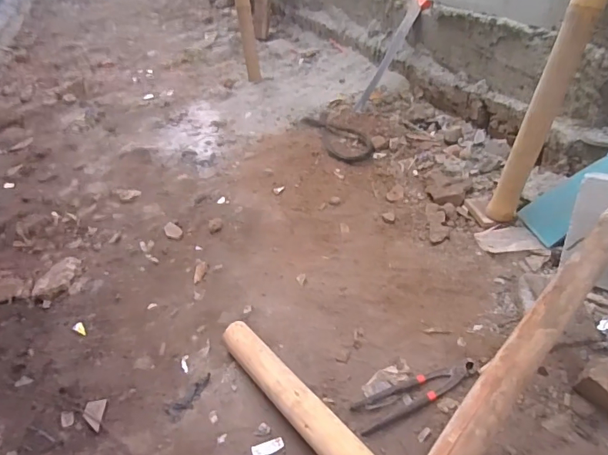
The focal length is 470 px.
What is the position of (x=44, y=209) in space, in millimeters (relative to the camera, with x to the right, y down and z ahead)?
(-740, -50, 1337)

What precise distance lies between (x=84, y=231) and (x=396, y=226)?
0.83m

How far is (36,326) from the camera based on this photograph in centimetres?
100.4

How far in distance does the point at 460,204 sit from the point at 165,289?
0.71 m

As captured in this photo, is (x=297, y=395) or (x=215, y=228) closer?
(x=297, y=395)

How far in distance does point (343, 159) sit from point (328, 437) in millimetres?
824

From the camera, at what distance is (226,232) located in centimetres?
119.7

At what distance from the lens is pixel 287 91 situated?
1848mm

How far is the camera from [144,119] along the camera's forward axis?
1814mm

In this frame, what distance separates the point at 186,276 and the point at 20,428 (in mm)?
420

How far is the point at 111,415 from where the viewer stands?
815 mm

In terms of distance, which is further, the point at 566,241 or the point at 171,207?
the point at 171,207

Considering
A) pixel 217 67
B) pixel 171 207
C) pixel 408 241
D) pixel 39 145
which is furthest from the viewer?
pixel 217 67

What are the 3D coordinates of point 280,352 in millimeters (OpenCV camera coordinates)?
(-44, 237, 889)

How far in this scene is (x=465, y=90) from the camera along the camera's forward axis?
134.9 cm

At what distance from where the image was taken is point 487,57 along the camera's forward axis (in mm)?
1265

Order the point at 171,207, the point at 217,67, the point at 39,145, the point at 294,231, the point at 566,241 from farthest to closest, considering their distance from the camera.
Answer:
the point at 217,67 > the point at 39,145 > the point at 171,207 > the point at 294,231 > the point at 566,241

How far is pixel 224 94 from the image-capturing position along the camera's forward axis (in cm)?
192.4

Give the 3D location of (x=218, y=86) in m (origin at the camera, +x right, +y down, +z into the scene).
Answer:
(-0.366, -0.604, 2.000)

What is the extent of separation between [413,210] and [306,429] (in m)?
0.59

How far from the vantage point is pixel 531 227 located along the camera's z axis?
3.267 feet

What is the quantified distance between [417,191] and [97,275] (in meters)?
0.80

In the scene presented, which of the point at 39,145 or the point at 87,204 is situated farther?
the point at 39,145
